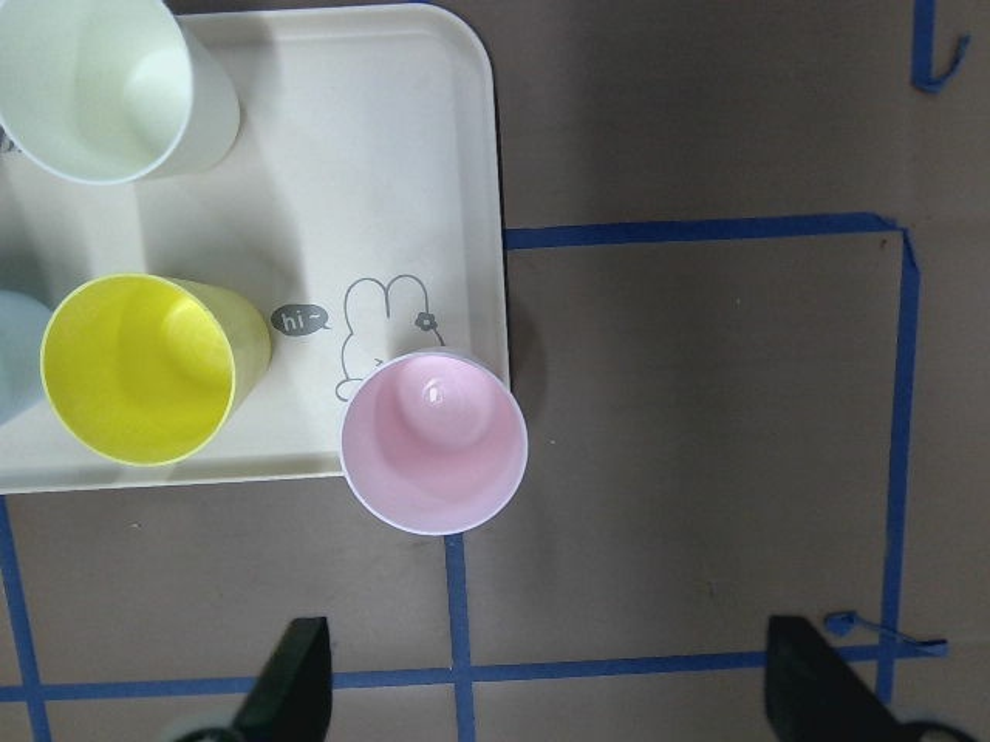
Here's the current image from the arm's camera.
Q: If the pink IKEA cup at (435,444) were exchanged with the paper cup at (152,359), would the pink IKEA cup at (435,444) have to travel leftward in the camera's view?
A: Yes
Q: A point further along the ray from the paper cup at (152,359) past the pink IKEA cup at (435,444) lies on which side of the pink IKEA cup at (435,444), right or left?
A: Right
